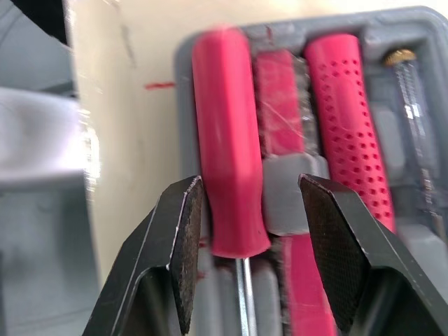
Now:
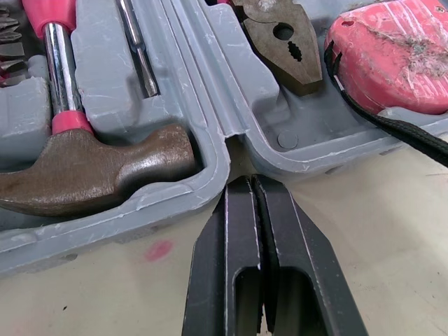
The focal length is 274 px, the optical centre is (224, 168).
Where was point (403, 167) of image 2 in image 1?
out of view
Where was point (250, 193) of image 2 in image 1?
on the gripper
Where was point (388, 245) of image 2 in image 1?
out of view
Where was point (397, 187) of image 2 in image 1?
out of view
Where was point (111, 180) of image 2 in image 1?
out of view
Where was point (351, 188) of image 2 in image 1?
out of view
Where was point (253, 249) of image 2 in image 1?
on the gripper
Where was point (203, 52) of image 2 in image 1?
out of view
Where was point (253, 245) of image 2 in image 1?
on the gripper
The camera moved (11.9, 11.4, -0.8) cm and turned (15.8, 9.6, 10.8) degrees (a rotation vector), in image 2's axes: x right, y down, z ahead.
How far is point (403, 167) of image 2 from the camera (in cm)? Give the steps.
Match in image 1: out of view, so can't triangulate
Depth ≈ 11.3 cm
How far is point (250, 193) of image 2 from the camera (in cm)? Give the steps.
Match in image 1: it moves with the camera, so can't triangulate
Depth ≈ 8.4 cm
